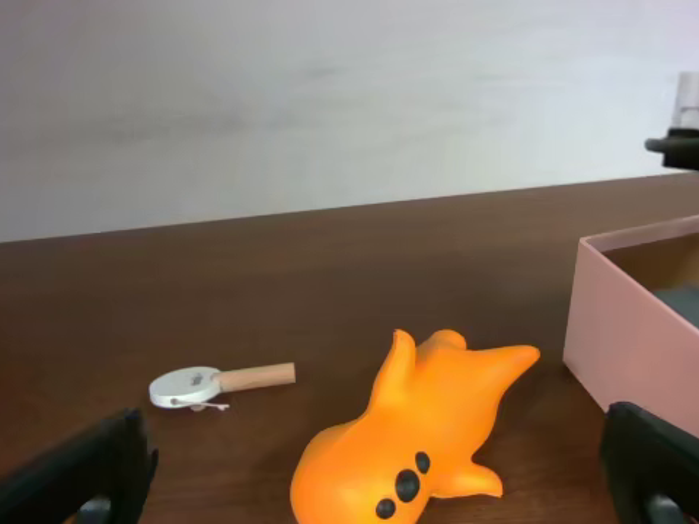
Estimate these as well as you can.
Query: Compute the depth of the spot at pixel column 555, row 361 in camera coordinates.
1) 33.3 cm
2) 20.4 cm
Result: 1
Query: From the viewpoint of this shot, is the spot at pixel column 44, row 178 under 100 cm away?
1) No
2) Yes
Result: 2
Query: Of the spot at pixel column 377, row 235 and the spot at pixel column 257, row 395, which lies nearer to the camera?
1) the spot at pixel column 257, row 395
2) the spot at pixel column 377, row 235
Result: 1
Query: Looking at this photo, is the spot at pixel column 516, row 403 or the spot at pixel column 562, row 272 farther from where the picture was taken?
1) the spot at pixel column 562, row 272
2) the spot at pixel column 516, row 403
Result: 1
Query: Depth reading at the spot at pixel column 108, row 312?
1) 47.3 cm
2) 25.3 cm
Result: 1
